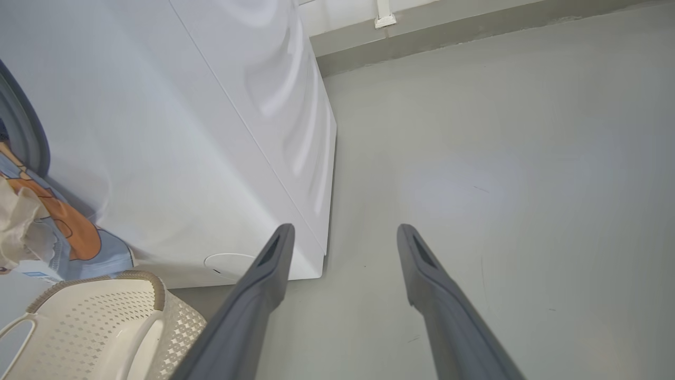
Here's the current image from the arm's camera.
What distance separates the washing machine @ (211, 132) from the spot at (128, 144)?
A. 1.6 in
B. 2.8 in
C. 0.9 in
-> B
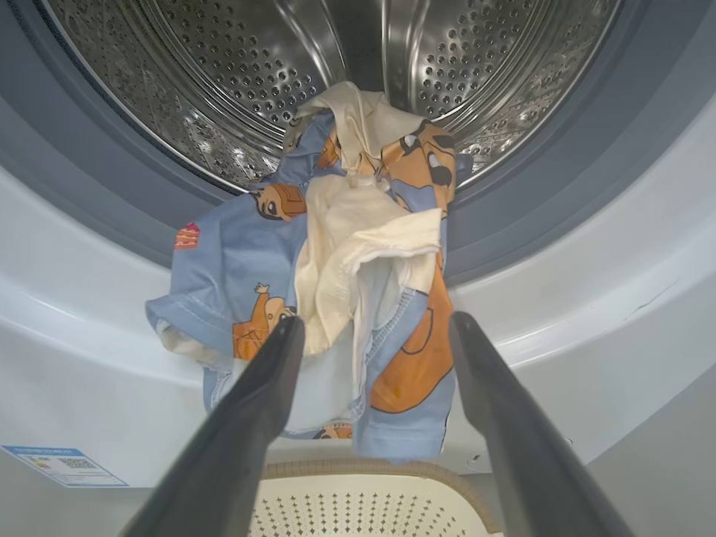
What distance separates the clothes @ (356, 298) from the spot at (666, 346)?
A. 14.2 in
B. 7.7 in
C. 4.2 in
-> B
